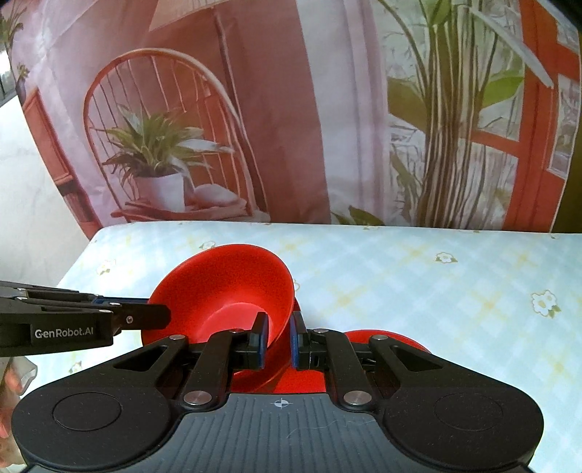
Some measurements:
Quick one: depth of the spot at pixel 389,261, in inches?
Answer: Approximately 11.6 in.
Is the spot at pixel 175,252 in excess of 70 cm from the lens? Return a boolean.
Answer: False
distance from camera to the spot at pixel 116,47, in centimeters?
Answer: Estimated at 30.1 cm.
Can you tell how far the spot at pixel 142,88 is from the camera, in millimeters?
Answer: Roughly 358 mm.
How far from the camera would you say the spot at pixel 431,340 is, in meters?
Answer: Around 0.211 m.
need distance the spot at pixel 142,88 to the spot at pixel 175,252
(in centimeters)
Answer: Just about 29.2 cm.
